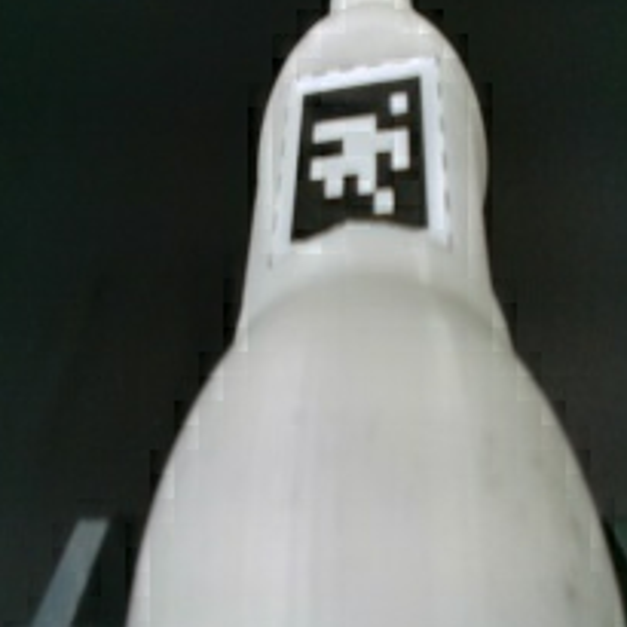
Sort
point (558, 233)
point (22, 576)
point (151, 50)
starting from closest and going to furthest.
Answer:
1. point (22, 576)
2. point (558, 233)
3. point (151, 50)

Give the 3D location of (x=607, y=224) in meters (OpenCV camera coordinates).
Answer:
(0.077, -0.013, 0.124)

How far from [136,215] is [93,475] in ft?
0.130

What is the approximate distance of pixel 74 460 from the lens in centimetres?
10.8

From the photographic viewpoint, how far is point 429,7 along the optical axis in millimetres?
149

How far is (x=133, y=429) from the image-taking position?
4.32 inches

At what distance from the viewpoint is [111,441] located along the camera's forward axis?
0.109 metres

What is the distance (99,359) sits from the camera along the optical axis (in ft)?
0.377

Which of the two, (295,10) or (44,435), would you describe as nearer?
(44,435)

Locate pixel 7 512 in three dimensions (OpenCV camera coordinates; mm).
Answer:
(-65, 24, 105)

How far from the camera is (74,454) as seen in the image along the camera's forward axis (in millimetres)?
108

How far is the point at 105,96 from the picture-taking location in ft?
0.455

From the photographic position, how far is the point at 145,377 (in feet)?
0.372

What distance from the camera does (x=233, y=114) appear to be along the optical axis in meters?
0.137

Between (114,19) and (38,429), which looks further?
(114,19)

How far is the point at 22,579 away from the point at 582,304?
131 mm

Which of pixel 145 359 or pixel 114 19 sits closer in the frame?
pixel 145 359

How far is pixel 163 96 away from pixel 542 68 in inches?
4.35

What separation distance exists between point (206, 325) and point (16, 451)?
4.3cm

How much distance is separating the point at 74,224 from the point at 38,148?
0.065 ft

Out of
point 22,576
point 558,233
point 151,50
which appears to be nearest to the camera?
point 22,576

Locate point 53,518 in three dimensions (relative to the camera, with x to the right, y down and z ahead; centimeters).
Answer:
(-5.5, 2.4, 10.4)

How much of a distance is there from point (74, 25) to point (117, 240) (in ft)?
0.161
